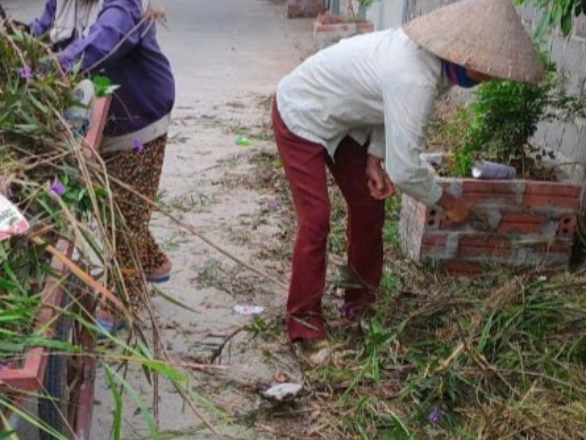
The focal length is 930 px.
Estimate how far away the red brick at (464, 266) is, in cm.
403.9
